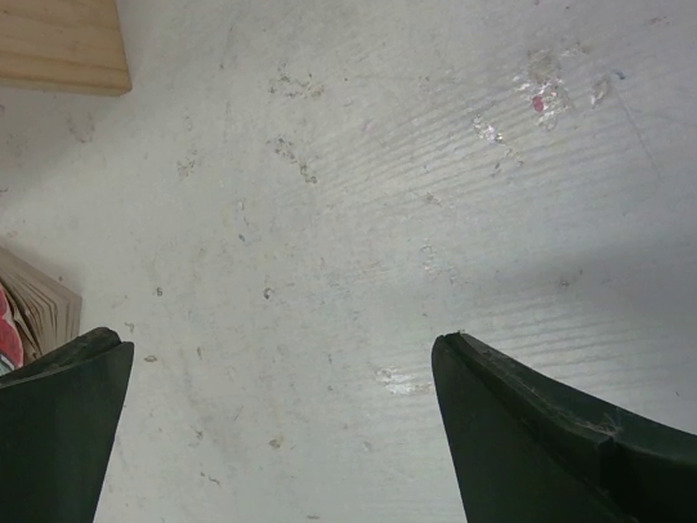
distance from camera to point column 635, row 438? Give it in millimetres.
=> About 81 millimetres.
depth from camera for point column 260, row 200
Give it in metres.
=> About 0.275 metres.
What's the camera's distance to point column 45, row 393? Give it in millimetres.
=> About 94 millimetres.
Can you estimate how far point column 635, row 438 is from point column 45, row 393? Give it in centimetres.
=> About 9.4 centimetres.
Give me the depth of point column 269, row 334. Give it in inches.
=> About 11.2 inches.
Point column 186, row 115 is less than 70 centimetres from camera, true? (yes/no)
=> Yes.
